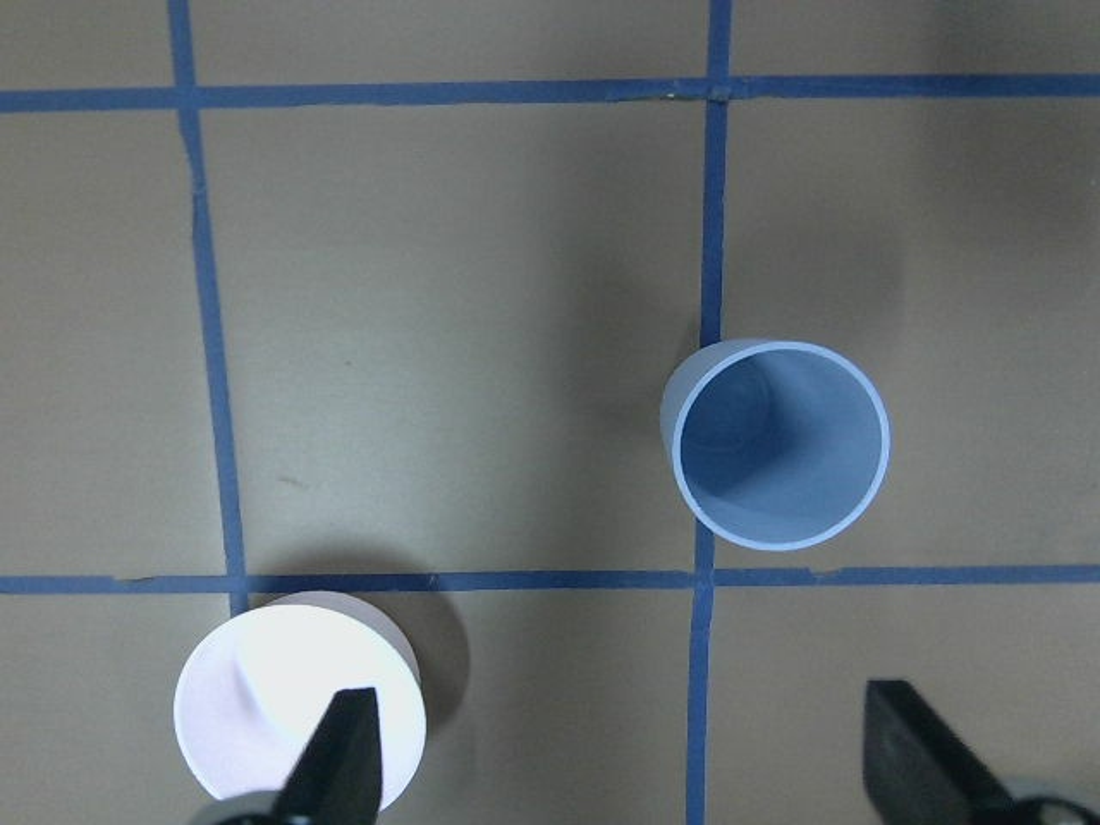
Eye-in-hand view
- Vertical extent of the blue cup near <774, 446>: 10.0 centimetres
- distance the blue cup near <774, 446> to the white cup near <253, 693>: 29.6 centimetres
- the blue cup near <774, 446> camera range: 37.2 centimetres
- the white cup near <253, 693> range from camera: 41.8 centimetres
